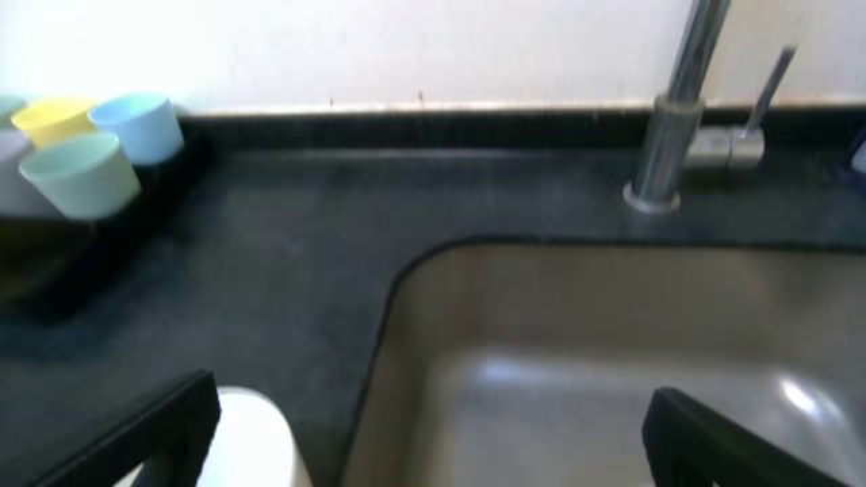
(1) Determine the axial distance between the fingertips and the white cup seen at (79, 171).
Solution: 0.274 meters
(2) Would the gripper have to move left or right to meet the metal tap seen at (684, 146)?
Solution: Right
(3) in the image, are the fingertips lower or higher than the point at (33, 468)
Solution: Higher
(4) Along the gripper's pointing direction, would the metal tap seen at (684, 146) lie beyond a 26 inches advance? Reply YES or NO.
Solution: NO
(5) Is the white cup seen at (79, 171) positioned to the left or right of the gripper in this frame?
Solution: Left
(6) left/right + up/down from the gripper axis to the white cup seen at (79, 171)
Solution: Left 0.296 meters and down 0.040 meters
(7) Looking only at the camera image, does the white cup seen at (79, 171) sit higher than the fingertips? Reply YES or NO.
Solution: YES
